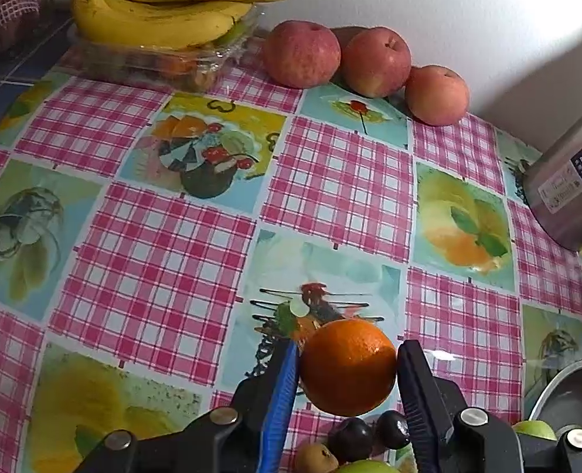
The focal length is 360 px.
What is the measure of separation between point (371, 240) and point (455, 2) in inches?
10.95

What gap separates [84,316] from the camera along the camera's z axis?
206mm

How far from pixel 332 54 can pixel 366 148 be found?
10.2 cm

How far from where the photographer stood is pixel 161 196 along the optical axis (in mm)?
257

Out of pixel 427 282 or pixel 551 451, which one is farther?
pixel 427 282

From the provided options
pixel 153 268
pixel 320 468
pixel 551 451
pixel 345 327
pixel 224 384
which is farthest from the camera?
pixel 153 268

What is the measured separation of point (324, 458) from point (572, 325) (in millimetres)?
291

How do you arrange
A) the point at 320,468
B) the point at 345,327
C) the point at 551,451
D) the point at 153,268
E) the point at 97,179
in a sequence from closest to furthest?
the point at 551,451 < the point at 345,327 < the point at 320,468 < the point at 153,268 < the point at 97,179

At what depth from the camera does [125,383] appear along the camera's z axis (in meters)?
0.193

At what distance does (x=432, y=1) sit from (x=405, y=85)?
104 millimetres

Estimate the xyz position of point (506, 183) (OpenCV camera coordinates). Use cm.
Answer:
(24.3, -6.4, 35.5)

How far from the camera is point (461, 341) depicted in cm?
24.8

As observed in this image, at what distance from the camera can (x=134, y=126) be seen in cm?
28.1

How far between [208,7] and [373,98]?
0.199 m

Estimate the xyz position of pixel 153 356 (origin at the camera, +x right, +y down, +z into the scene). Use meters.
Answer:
(-0.087, 0.072, 0.205)

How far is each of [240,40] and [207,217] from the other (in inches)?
6.97

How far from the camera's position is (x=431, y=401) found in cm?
7.5

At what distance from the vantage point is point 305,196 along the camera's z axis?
0.280m

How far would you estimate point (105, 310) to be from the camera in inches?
8.31

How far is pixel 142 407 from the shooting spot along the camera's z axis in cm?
18.8

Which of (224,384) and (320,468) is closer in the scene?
(320,468)

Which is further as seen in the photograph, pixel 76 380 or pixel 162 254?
pixel 162 254

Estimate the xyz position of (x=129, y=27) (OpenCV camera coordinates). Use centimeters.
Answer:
(-15.1, -18.5, 26.0)
